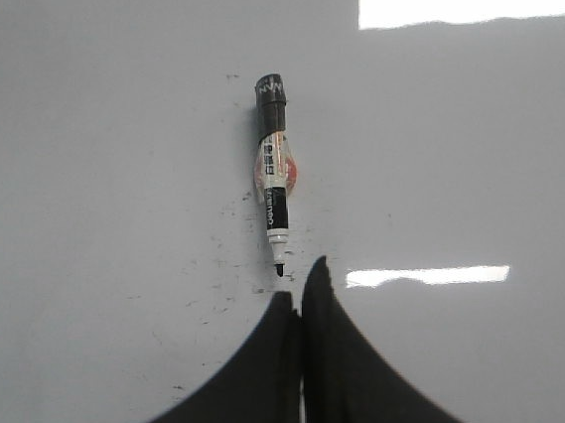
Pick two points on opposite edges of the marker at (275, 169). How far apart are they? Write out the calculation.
Real size ~ 13.3 cm
Edge pixels: (275, 73), (275, 268)
Apparent size = 268 - 73 = 195 px
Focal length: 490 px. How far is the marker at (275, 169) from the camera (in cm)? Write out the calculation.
Distance = focal length * real size / apparent size = 490 * 13.3 / 195 = 33.4 cm
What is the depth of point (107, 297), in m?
0.336
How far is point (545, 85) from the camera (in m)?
0.360
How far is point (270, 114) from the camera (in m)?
0.332
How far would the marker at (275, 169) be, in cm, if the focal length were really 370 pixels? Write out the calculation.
Distance = focal length * real size / apparent size = 370 * 13.3 / 195 = 25.2 cm
